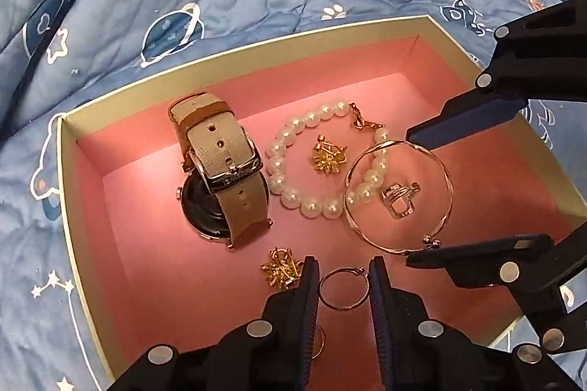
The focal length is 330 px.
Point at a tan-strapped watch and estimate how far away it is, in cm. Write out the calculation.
Position in the image: (216, 146)
Edges: (200, 178), (255, 146)
Size in pixels = √((255 − 200)² + (178 − 146)²) = 64 px
Actual size ≈ 1.9 cm
Distance = focal length × actual size / size in pixels = 330 × 1.9 / 64 = 9.8 cm
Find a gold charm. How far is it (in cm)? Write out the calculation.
Position in the image: (282, 271)
Edges: (268, 282), (293, 257)
Size in pixels = √((293 − 268)² + (282 − 257)²) = 35 px
Actual size ≈ 1.5 cm
Distance = focal length × actual size / size in pixels = 330 × 1.5 / 35 = 14.1 cm
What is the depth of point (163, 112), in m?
0.129
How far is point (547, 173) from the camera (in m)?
0.142
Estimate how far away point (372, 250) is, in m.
0.148
